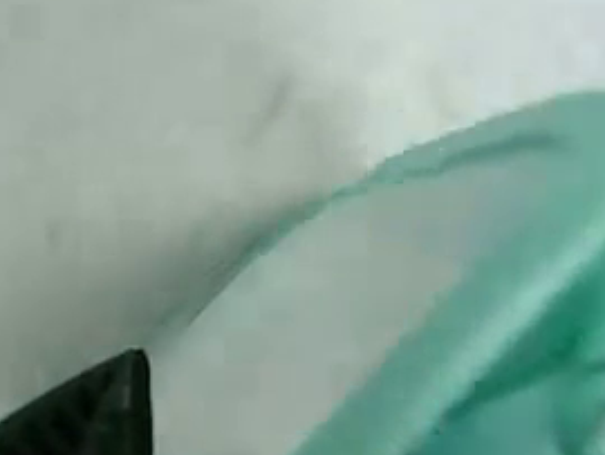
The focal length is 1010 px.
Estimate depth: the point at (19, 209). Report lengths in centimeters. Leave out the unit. 29.2
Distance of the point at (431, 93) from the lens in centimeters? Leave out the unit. 28.5
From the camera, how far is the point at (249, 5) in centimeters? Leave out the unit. 28.8
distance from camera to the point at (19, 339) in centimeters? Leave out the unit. 29.1
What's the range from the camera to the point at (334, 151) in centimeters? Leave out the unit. 28.6
